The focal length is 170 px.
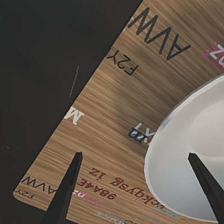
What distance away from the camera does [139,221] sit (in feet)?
0.851

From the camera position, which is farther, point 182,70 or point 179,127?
point 179,127

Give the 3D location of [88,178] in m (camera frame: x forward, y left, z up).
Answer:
(0.212, 0.030, -0.085)

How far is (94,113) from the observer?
16.1 cm

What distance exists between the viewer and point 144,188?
0.710ft

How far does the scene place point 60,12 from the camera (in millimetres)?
121

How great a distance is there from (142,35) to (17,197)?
0.872 feet

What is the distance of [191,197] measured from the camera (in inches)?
6.73

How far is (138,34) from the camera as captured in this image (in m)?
0.124

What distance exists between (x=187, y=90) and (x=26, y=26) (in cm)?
13.8

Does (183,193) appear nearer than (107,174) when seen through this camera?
Yes

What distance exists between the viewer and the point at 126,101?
0.153m

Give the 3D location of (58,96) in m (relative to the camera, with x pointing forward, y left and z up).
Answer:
(0.156, 0.049, 0.014)

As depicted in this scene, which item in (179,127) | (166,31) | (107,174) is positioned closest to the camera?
(166,31)

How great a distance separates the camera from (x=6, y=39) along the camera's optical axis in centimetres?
13.3

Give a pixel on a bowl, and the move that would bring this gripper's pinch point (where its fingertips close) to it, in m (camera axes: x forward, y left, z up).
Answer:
[217, 143], offset (0.051, -0.091, -0.002)

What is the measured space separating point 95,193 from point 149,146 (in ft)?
0.485
